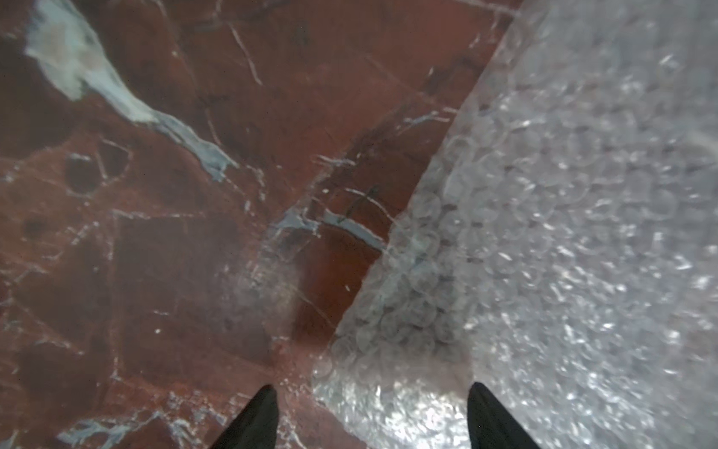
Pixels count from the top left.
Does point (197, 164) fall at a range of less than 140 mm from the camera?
Yep.
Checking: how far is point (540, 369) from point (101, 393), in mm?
169 mm.
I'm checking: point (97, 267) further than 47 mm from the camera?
Yep.
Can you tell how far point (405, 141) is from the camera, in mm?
89 mm.
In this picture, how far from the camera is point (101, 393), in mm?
115 mm.
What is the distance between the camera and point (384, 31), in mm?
83 mm.
